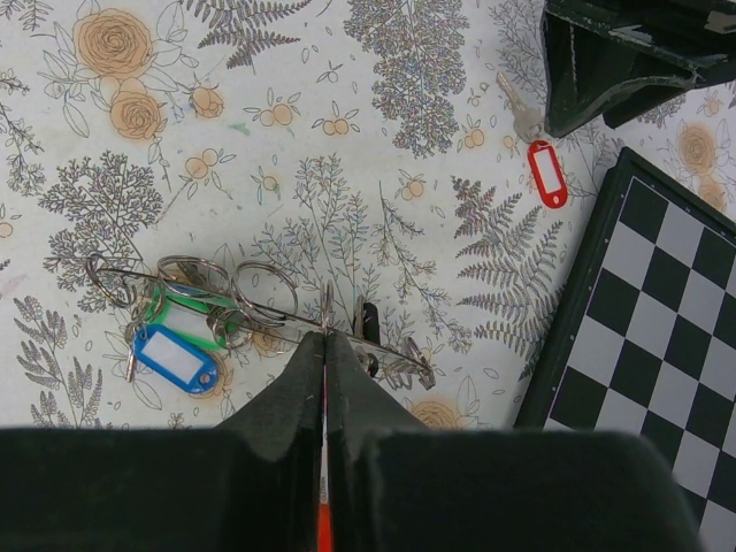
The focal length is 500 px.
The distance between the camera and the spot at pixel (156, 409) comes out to 0.256 m.
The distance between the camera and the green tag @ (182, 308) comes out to 0.263 m.
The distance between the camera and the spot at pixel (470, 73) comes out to 0.344 m.
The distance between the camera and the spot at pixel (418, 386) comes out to 0.311 m.
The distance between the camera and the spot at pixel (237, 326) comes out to 0.274 m.
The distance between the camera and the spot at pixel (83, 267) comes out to 0.248 m.
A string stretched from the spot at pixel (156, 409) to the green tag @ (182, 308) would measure 0.055 m.
